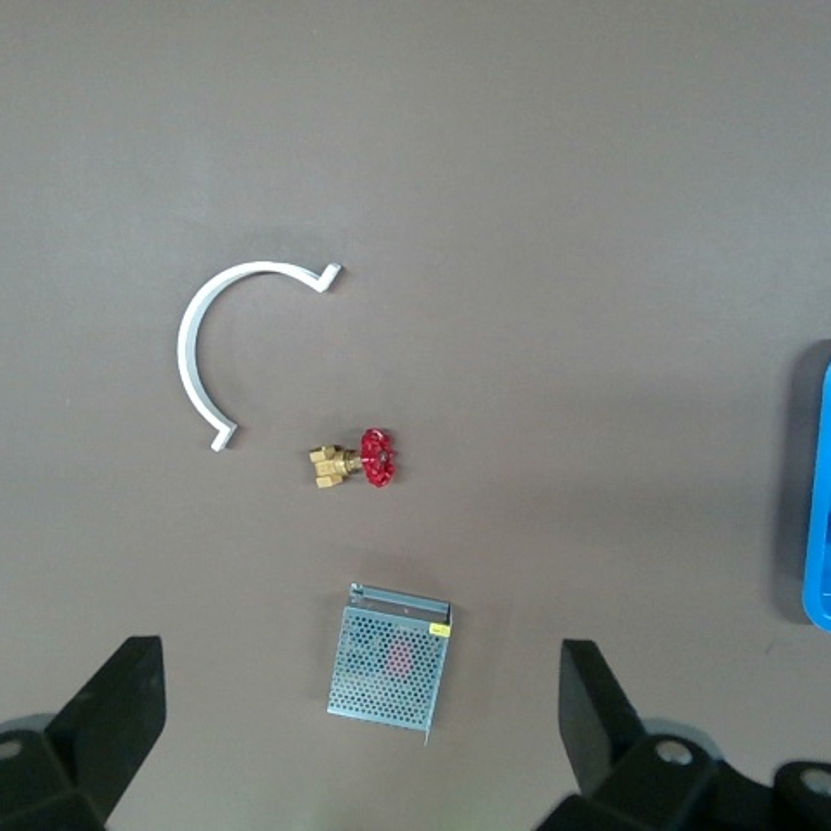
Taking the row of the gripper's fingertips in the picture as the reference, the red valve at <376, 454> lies above it.
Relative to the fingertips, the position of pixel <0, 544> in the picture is higher.
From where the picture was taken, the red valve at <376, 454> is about 23.0 inches away.
